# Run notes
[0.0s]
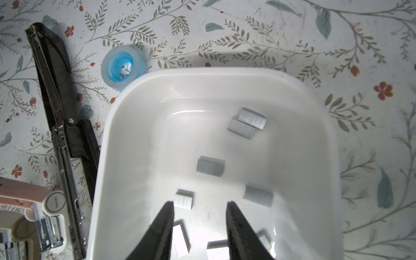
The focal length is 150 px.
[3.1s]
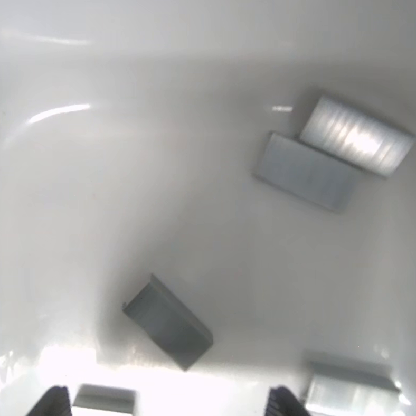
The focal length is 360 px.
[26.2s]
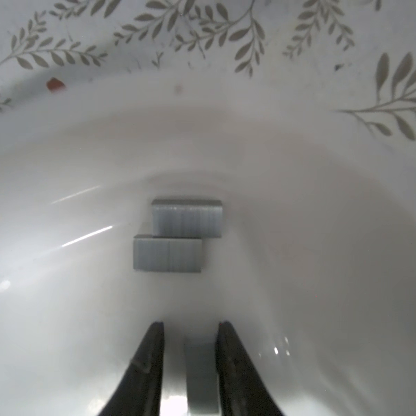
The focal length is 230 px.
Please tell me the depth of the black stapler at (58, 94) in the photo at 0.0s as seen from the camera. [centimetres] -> 17.7
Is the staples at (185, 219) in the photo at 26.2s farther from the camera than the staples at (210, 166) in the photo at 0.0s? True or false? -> false
